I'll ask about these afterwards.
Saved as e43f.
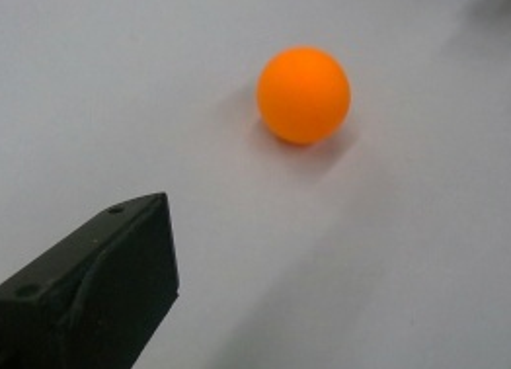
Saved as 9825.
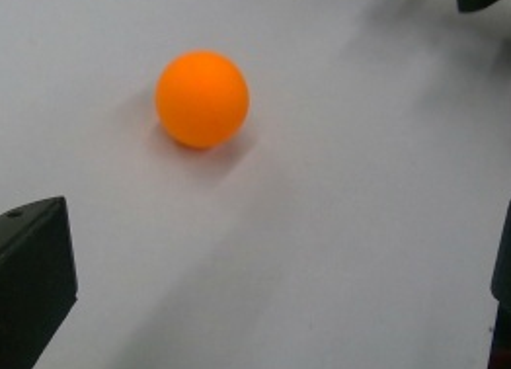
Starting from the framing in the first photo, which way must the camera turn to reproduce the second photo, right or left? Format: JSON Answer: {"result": "right"}
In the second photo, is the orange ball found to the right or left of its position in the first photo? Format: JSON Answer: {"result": "left"}
